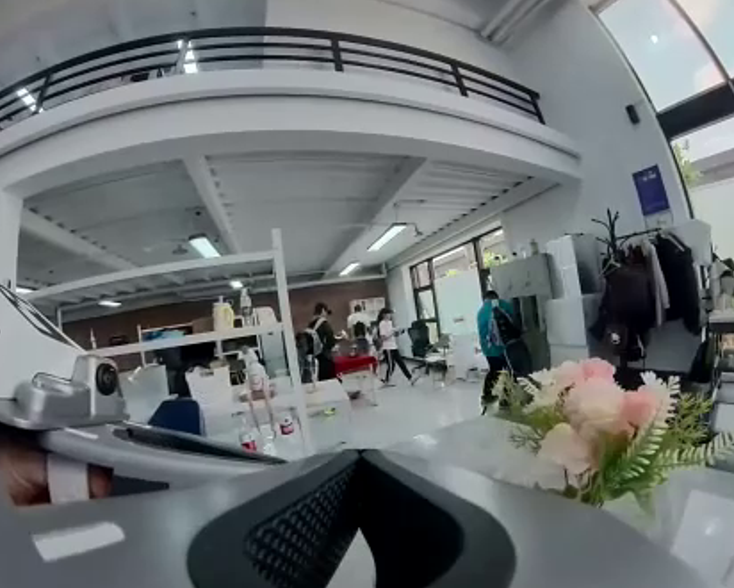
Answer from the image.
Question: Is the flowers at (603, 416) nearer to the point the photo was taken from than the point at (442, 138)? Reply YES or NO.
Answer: YES

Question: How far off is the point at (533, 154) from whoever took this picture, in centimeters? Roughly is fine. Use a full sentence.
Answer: In this image, the depth of the point at (533, 154) is roughly 233 centimeters.

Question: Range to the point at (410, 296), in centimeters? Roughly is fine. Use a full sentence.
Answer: Measured from the camera, the point at (410, 296) is 512 centimeters away.

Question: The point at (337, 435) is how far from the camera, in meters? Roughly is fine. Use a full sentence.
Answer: From the lens, the point at (337, 435) is about 2.81 meters away.

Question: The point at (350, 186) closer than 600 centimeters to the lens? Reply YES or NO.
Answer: YES

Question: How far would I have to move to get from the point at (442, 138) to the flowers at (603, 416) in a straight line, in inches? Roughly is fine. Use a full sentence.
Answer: distance from the point at (442, 138) to the flowers at (603, 416) is roughly 89 inches

